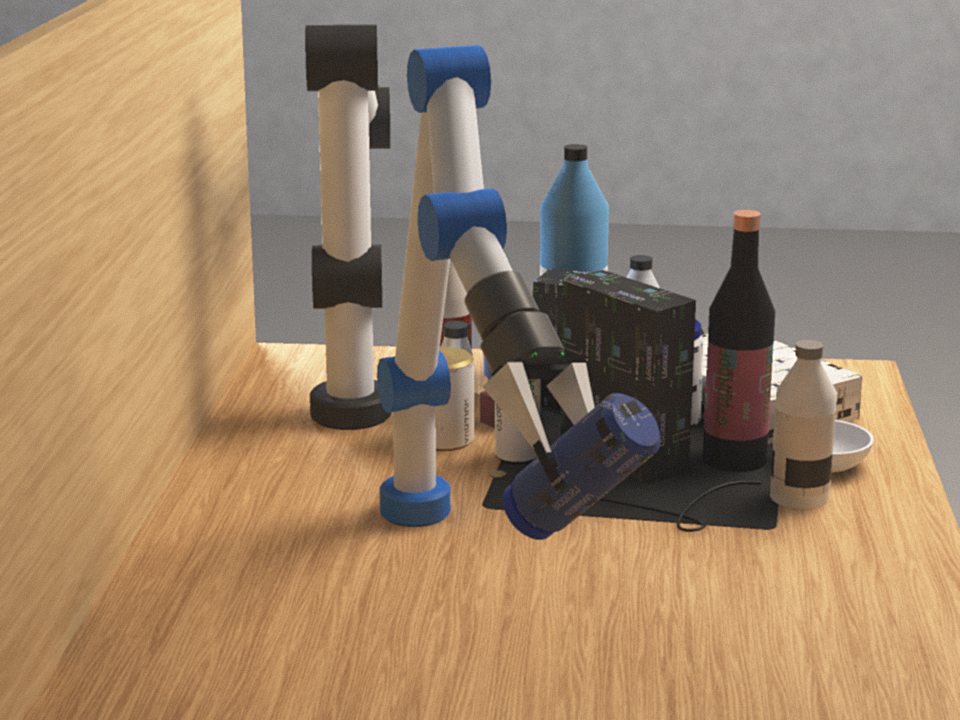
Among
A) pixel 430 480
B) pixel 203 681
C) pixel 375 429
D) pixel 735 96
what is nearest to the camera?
pixel 203 681

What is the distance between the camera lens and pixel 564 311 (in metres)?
2.135

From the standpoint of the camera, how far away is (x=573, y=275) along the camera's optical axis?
229.3cm

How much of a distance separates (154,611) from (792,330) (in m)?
3.182

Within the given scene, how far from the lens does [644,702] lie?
163.2 centimetres

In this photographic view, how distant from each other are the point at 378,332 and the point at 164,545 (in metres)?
2.812

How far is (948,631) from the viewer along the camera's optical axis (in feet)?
5.764

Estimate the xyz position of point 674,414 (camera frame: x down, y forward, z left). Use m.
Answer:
(0.062, 2.080, -0.222)

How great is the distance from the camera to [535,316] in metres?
1.577

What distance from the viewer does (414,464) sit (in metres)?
1.970

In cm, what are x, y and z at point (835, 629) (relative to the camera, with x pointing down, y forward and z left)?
(26.1, 176.1, -34.4)

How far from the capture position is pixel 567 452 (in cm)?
151.1

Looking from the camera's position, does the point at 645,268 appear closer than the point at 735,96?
Yes

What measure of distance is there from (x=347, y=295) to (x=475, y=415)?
233 mm

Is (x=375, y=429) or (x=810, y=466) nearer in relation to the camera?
(x=810, y=466)

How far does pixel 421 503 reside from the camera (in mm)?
1968

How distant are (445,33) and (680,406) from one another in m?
3.672

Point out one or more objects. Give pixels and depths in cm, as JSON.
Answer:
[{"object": "jar", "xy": [582, 467], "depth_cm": 150.2}]
